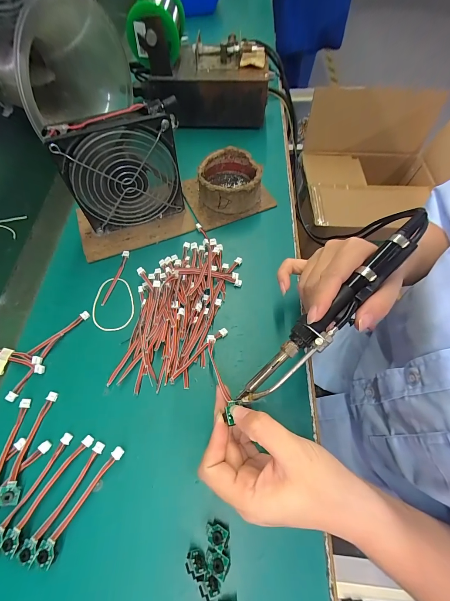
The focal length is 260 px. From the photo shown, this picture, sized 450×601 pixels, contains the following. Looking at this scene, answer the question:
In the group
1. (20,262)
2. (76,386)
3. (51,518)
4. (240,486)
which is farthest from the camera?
(20,262)

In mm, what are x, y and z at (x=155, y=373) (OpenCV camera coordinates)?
(-71, 74, 262)

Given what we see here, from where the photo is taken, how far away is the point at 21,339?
0.906 ft

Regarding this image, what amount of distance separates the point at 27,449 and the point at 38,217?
0.30 m

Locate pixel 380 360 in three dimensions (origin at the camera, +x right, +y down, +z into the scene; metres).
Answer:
(0.183, 0.071, 0.316)

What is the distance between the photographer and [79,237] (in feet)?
1.12

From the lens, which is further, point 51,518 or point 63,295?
point 63,295

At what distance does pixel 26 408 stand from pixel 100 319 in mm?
107

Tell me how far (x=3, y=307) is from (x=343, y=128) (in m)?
1.05

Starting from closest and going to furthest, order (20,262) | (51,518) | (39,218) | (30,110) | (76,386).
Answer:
1. (51,518)
2. (76,386)
3. (30,110)
4. (20,262)
5. (39,218)

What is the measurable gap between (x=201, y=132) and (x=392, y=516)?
54.4 centimetres

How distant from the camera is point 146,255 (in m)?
0.33

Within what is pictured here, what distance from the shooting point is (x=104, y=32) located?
330 millimetres

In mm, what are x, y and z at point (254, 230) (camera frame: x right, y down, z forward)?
(38, -92, 360)

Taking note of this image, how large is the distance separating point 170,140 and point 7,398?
0.990ft

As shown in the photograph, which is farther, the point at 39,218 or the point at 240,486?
the point at 39,218

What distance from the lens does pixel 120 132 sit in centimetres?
25.3

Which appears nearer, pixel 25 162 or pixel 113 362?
pixel 113 362

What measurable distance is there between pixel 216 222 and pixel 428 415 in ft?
0.98

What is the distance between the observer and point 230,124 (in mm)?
457

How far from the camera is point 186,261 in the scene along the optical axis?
32.1 centimetres

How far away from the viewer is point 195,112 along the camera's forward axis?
0.44 metres

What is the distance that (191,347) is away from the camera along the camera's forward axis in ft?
0.89
